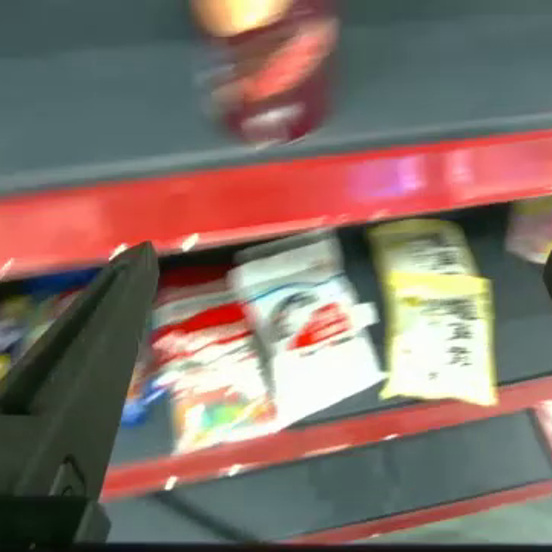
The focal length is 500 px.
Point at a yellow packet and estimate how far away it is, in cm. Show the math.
Position in the image: (437, 304)
Endpoints: (388, 335), (492, 340)
Size in the image = √((492 - 388)² + (340 - 335)²) = 104 px
True size ≈ 13.4 cm
Distance = focal length · true size / size in the image = 500 · 13.4 / 104 = 64.4 cm
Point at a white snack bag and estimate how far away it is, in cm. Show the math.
Position in the image: (292, 285)
Endpoints: (262, 338), (356, 305)
Size in the image = √((356 - 262)² + (338 - 305)²) = 100 px
True size ≈ 12.8 cm
Distance = focal length · true size / size in the image = 500 · 12.8 / 100 = 64.0 cm
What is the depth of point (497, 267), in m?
0.747
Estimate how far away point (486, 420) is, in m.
1.013
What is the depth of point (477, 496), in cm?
94.4
